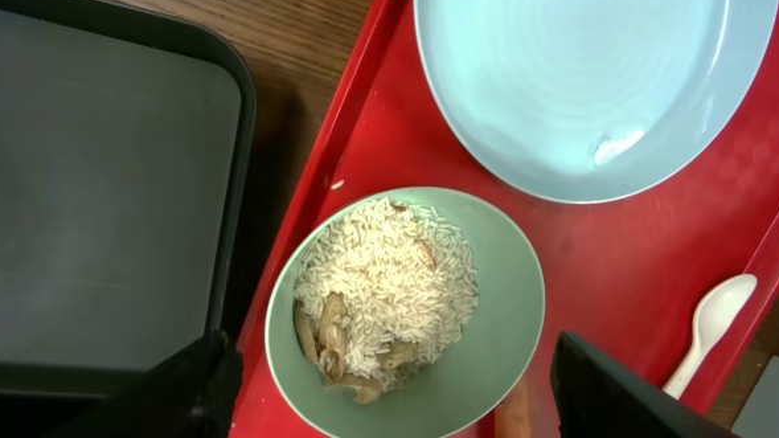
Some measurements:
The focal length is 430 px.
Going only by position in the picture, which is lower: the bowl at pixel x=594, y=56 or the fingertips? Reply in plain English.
The fingertips are lower in the picture.

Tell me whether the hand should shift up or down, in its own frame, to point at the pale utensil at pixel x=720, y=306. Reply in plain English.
Move down.

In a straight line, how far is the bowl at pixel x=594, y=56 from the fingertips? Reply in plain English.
I estimate 0.188 meters.

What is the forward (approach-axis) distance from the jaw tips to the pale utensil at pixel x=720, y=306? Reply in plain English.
About 0.141 meters, forward only.

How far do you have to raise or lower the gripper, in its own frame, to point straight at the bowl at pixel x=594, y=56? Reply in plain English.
Move 0.043 meters up.

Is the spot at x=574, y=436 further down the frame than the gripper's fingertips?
Yes.

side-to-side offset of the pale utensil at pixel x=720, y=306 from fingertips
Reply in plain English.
Something like 0.205 meters right.

